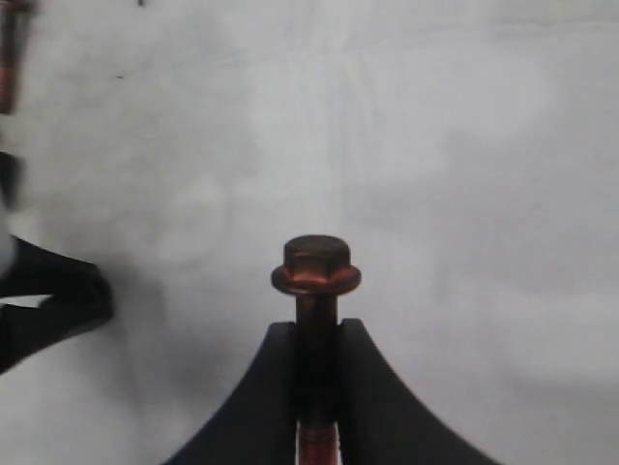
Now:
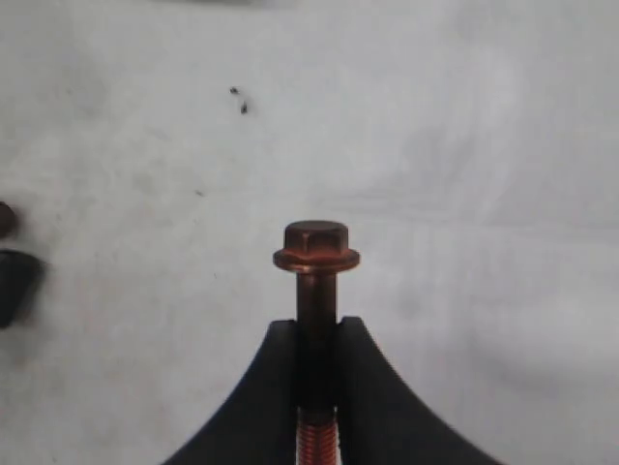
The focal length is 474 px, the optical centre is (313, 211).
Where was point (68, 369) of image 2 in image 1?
[39, 232]
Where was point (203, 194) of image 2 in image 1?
[124, 77]
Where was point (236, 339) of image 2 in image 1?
[161, 180]
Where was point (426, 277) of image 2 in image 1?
[298, 98]
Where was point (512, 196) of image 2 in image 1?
[354, 19]
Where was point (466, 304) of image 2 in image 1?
[333, 111]
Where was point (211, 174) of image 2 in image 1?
[124, 60]
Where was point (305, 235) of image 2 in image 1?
moved
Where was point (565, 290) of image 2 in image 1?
[408, 81]
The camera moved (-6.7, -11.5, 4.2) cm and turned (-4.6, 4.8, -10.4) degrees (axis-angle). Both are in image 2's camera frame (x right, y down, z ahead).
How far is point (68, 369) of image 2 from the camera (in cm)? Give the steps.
In image 1: (39, 232)
Lens distortion: small
With the camera's turn undone = (39, 232) rotated by (4.6, -4.8, 10.4) degrees = (-14, 138)
Disparity in y = 138 - 369 = -231 px
Pixels from centre = 138 - 211 = -73 px
Depth = (focal length · move down - pixels from centre · move ahead) / disparity = (474 · (-11.5) - (-73) · 4.2) / (-231) = (-5451 - (-306.6)) / (-231) = -5144.4 / (-231) = 22.3 cm
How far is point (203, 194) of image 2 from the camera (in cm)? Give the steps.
In image 1: (124, 77)
Lens distortion: small
With the camera's turn undone = (124, 77) rotated by (4.6, -4.8, 10.4) degrees = (103, -9)
Disparity in y = -9 - 194 = -203 px
Pixels from centre = -9 - 211 = -220 px
Depth = (focal length · move down - pixels from centre · move ahead) / disparity = (474 · (-11.5) - (-220) · 4.2) / (-203) = (-5451 - (-924)) / (-203) = -4527 / (-203) = 22.3 cm
